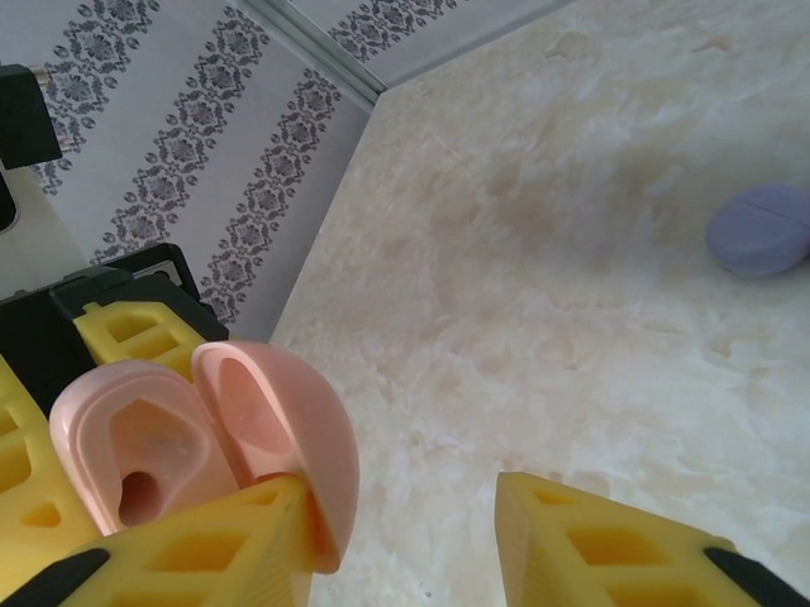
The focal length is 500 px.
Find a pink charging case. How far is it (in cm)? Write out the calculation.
Pixel: (153, 445)
Edge pixels: (50, 415), (358, 469)
Size in the image = √((358 - 50)² + (469 - 415)²) = 313 px
True size ≈ 5.0 cm
Depth = focal length · true size / size in the image = 500 · 5.0 / 313 = 8.0 cm
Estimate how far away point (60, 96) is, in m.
0.597
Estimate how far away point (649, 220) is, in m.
0.319
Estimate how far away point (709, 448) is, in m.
0.241
